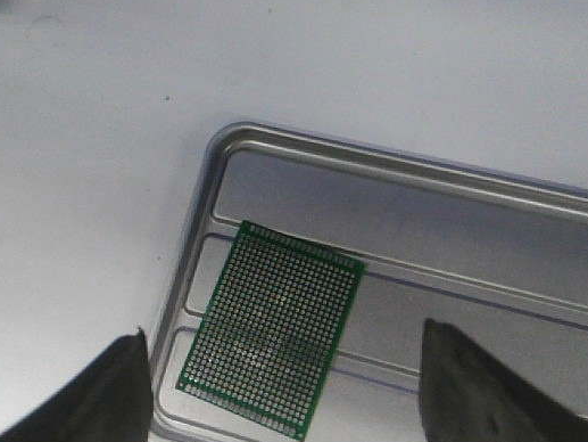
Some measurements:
What's the distance to the surface at [8, 162] from the camera position? Tell me briefly. Answer: 27.5 cm.
How much distance separates the camera from the surface at [587, 202]? Tell me briefly. Answer: Somewhere near 25.1 cm.
How far do you reckon the surface at [536, 78] is from the surface at [398, 332]? Tell me briefly. Answer: Best guess: 13.8 cm.
Compute the depth of the surface at [472, 129] in camera coordinates. Answer in a sentence. Answer: It's 26.8 cm away.
